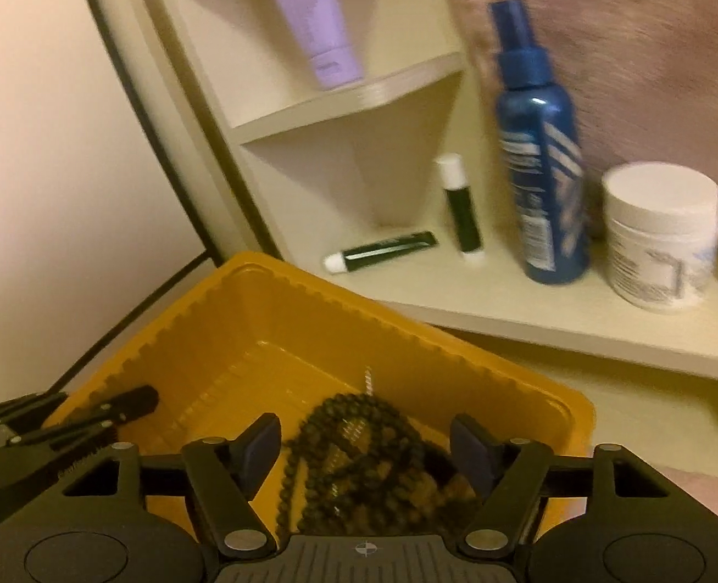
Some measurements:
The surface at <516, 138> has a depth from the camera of 13.6 centimeters.
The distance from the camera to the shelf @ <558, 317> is 14.7 centimeters.
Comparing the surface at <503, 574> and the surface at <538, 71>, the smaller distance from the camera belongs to the surface at <503, 574>.
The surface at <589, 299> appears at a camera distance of 14.7 centimeters.
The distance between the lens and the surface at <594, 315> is 14.0 centimeters.
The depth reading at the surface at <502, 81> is 12.9 centimeters.
